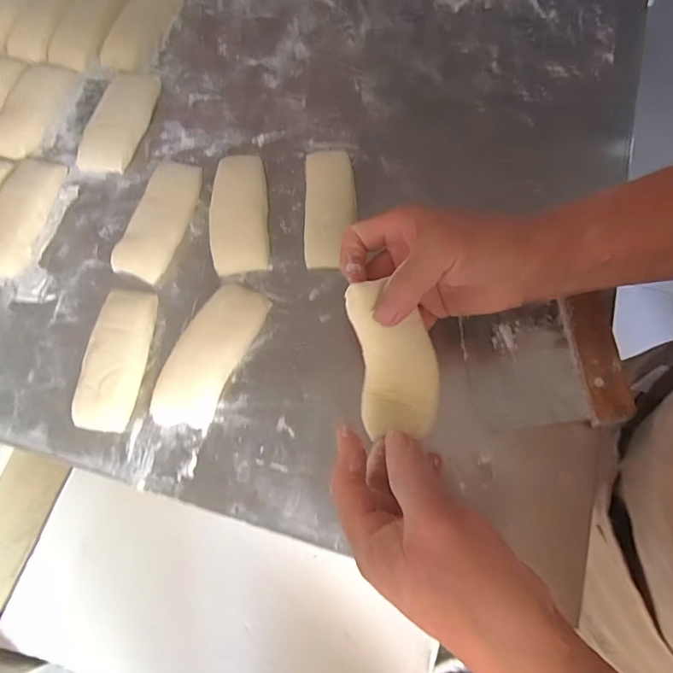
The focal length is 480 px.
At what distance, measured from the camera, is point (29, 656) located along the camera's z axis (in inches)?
34.37

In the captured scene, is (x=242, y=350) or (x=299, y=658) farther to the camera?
(x=299, y=658)

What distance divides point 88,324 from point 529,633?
15.23 inches

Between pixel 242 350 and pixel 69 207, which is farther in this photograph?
pixel 69 207

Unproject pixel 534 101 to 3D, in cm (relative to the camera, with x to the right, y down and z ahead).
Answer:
(19.2, -22.8, 47.0)

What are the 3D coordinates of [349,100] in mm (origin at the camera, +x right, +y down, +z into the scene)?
(13, -237, 486)

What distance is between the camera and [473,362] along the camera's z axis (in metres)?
0.381

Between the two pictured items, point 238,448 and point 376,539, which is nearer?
point 376,539

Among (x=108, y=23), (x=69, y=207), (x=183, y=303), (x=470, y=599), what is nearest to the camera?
(x=470, y=599)

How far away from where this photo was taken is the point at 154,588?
91.6 centimetres

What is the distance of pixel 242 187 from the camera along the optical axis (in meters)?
0.433

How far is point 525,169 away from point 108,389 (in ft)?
1.342

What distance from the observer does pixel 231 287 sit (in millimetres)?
407

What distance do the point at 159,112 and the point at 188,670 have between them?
910 mm

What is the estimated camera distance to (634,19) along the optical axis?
513mm

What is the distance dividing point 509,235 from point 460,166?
0.602 feet

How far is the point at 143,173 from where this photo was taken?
0.469 meters

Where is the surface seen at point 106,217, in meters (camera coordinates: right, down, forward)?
(-0.216, -0.112, 0.453)

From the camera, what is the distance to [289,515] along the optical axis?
34.9 cm

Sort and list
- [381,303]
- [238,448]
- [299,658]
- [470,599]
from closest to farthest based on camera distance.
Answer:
[470,599]
[381,303]
[238,448]
[299,658]

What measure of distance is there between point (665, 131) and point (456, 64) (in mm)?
1433

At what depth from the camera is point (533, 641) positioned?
20.8 cm

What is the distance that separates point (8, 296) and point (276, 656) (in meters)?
0.771
